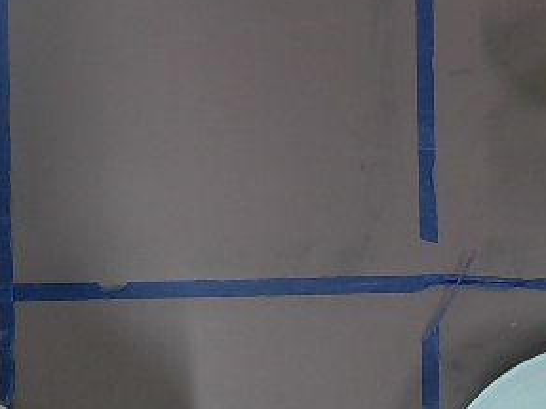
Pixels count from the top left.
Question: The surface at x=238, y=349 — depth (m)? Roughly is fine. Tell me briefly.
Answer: Close to 0.51 meters.

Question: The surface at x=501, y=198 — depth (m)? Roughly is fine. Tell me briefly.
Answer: Close to 0.50 meters.

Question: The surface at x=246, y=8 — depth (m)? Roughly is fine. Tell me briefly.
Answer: Close to 0.50 meters.

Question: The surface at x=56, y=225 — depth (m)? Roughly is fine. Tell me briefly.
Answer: Close to 0.51 meters.

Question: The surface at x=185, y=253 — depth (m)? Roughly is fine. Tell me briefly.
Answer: Close to 0.51 meters.

